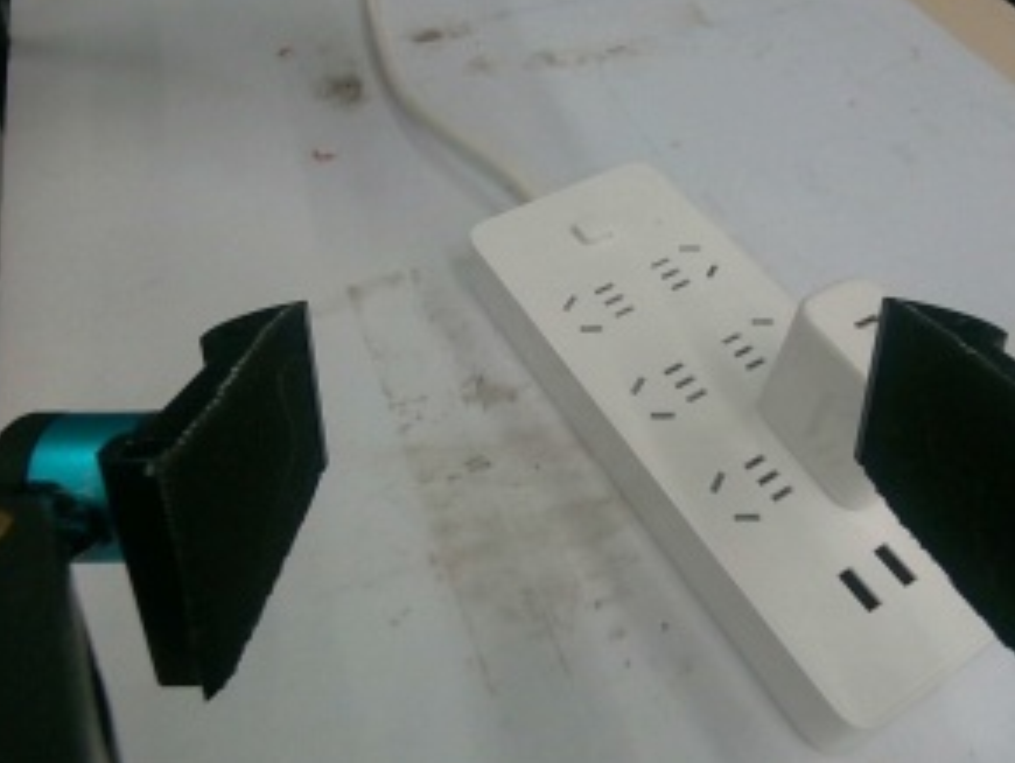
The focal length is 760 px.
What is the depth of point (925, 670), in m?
0.20
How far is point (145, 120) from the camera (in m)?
0.38
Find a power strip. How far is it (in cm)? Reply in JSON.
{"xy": [673, 351], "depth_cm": 25.9}
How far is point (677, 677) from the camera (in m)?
0.23
